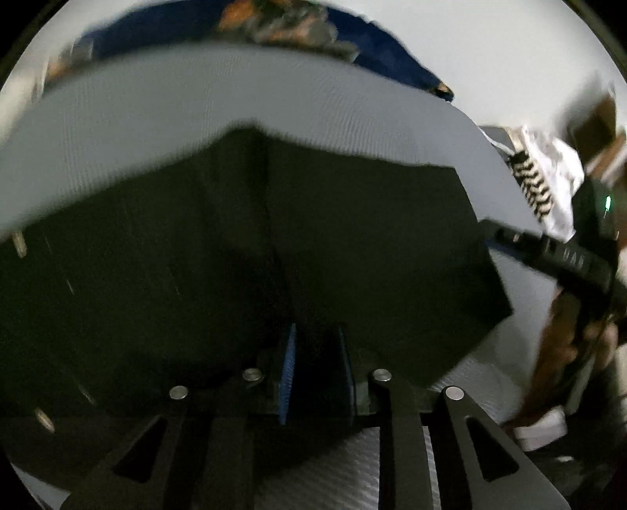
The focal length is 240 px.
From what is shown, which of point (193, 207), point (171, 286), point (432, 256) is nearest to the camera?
point (171, 286)

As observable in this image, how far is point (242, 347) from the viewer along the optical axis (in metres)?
0.12

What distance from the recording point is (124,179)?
0.13 m

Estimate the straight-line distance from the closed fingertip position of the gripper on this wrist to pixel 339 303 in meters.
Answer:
0.03

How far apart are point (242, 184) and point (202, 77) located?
218 millimetres

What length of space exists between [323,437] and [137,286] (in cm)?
14.0

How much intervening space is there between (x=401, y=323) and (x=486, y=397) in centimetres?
13.7

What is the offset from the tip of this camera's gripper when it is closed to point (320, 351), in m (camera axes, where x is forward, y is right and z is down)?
(0.004, 0.004, 0.015)

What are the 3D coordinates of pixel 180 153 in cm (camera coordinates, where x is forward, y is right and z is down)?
(16.5, -11.2, -9.3)

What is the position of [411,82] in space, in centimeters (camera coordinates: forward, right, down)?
(43.9, 24.5, -45.6)

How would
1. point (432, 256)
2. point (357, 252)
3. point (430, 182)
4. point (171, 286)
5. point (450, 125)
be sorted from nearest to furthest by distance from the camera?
point (171, 286)
point (357, 252)
point (432, 256)
point (430, 182)
point (450, 125)

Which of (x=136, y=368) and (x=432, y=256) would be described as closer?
(x=136, y=368)

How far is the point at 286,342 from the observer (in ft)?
0.33

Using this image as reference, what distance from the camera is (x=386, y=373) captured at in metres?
0.08

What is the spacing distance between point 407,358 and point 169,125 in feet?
0.94

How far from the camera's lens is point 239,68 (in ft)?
0.82

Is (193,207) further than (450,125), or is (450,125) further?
(450,125)

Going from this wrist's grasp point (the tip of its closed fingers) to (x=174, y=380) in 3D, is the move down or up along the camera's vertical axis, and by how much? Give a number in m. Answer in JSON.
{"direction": "down", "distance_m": 0.026}

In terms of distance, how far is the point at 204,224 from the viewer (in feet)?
0.47

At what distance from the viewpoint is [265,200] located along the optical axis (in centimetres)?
16.4

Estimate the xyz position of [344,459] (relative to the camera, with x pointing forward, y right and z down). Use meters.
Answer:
(0.112, 0.019, 0.119)

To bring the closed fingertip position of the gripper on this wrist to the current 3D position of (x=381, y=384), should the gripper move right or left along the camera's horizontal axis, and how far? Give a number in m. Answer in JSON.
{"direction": "right", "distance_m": 0.023}

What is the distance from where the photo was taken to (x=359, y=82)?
33.9 cm

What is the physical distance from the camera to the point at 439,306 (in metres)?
0.18

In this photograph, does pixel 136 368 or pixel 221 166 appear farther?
pixel 221 166

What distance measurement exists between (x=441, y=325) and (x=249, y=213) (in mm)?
170

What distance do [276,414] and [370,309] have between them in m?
0.11
